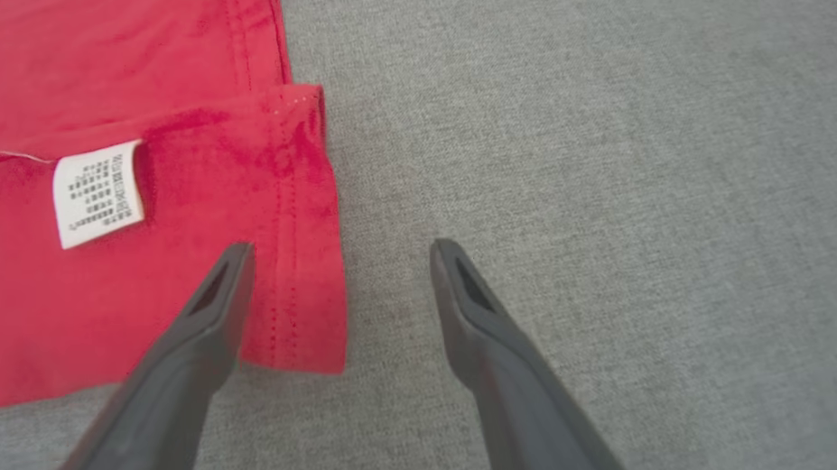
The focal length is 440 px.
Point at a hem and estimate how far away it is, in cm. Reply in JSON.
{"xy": [285, 182], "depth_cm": 14.1}
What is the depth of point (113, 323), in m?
0.130
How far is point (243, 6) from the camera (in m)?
0.173
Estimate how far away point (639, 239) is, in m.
0.127
